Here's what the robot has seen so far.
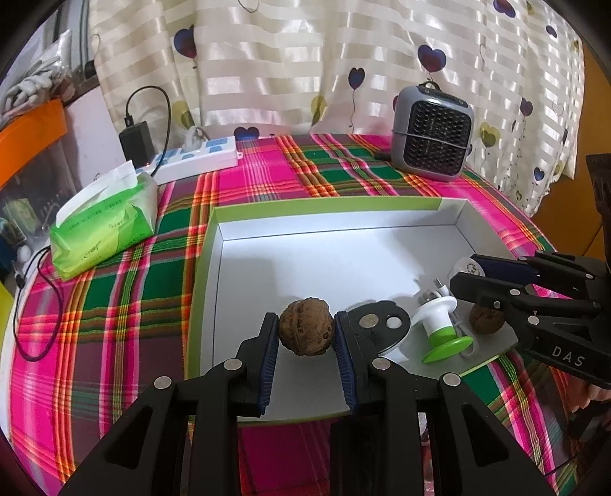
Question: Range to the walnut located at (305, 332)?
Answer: 10.3 centimetres

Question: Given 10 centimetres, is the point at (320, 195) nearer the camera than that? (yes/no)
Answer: No

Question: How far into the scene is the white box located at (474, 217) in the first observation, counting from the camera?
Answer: 18.8 centimetres

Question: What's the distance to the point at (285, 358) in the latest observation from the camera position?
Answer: 13.0 centimetres

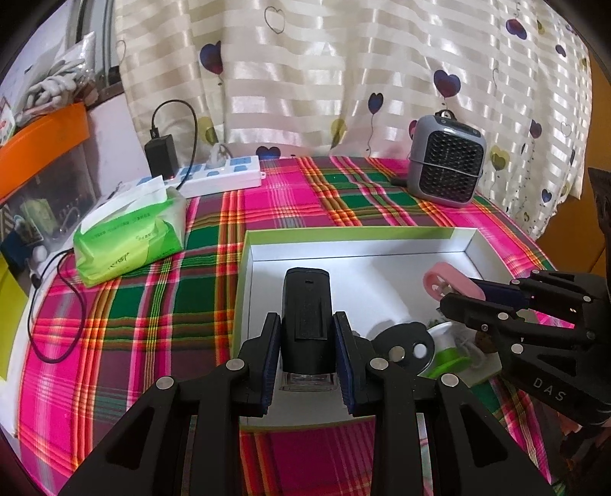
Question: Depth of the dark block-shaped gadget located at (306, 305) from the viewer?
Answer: 11.7 centimetres

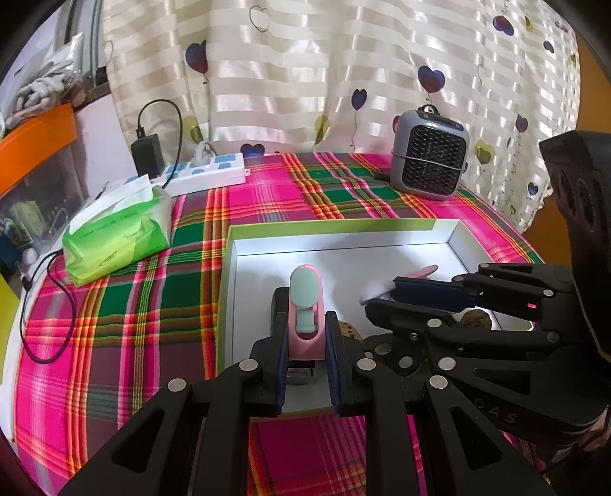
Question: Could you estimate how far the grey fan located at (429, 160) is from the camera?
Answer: 28.5 centimetres

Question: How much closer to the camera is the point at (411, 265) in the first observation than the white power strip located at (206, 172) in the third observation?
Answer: 12.5 centimetres

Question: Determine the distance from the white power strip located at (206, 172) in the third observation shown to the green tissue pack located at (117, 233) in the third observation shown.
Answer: 16.3 centimetres

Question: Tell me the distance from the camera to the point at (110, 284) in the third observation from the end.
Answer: 15.7 centimetres

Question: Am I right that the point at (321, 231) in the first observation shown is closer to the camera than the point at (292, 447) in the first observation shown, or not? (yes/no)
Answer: No

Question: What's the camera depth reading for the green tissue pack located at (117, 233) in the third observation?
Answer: 18.5 centimetres

